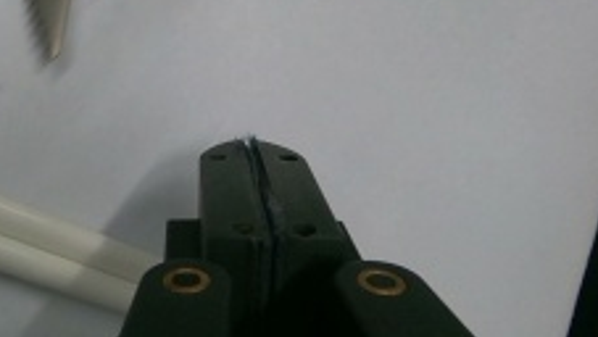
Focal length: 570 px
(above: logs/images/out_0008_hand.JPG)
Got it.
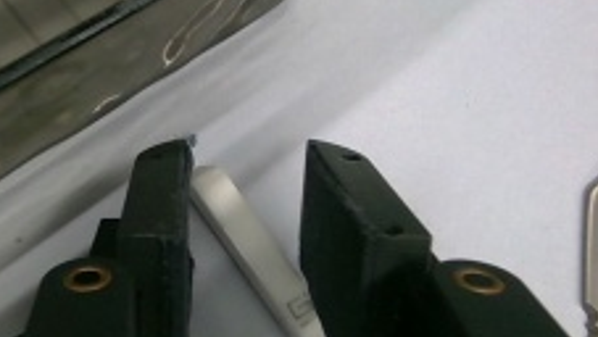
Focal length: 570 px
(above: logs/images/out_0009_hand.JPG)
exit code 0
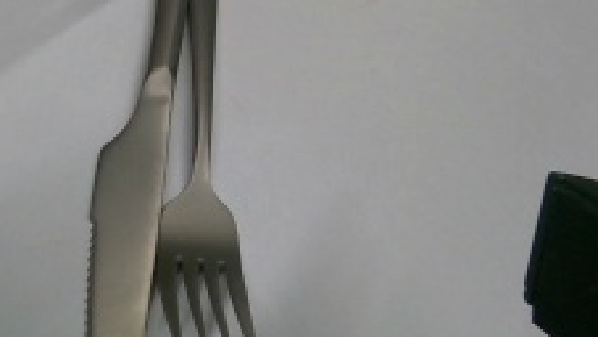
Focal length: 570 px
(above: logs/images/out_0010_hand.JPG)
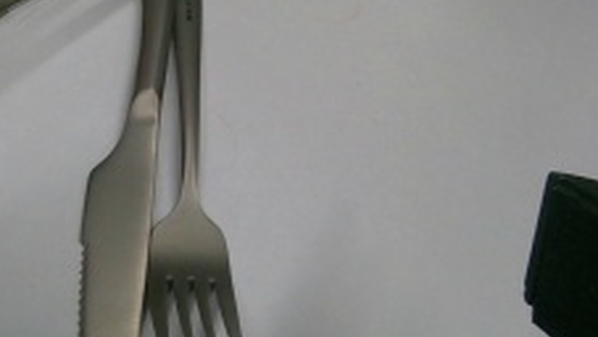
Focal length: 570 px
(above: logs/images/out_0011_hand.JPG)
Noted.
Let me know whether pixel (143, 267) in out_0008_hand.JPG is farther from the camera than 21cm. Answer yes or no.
no

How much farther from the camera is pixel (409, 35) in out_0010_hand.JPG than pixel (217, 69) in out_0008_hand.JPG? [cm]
13.7

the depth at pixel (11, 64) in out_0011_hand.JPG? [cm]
19.7

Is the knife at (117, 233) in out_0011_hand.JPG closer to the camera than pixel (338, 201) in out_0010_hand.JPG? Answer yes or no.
yes

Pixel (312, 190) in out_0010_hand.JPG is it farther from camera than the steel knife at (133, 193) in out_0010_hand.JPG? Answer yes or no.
yes

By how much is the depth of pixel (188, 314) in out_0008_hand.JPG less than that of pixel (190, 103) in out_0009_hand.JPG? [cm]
6.0

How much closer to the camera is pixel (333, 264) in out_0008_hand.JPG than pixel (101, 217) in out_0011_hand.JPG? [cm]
8.3

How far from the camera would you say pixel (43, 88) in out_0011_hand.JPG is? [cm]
19.3

